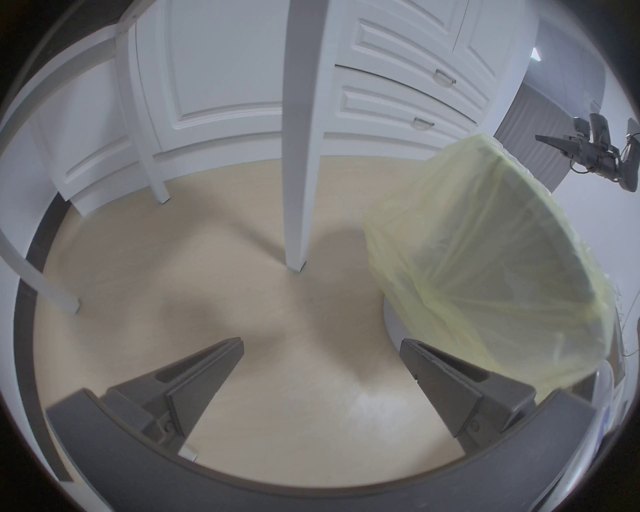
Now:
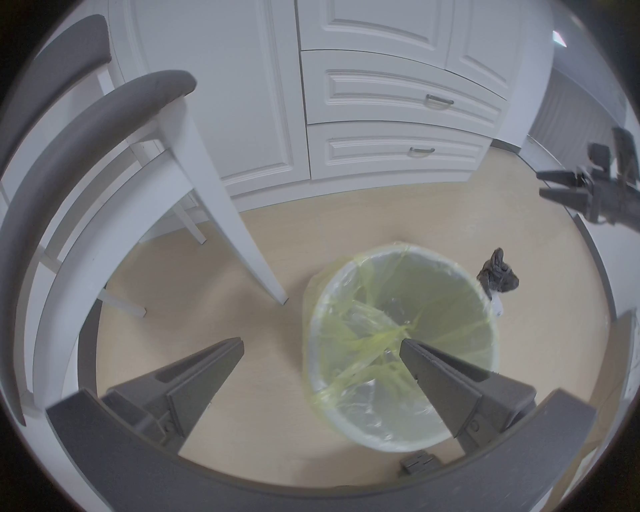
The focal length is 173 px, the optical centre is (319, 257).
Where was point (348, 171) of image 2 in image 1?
[356, 129]
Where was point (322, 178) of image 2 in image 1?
[327, 133]
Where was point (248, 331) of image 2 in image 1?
[244, 319]
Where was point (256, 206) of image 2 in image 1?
[242, 160]
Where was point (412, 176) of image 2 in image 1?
[411, 150]
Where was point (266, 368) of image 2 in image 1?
[288, 379]
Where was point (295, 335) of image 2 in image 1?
[328, 316]
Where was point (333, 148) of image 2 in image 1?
[347, 99]
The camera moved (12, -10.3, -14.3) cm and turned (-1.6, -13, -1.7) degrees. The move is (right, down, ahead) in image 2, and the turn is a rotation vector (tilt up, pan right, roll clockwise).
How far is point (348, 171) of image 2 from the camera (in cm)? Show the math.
In image 1: (356, 129)
Lens distortion: too large to triangulate
Depth by eye ≈ 53.6 cm
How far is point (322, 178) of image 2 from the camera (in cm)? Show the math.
In image 1: (327, 133)
Lens distortion: too large to triangulate
Depth by eye ≈ 55.1 cm
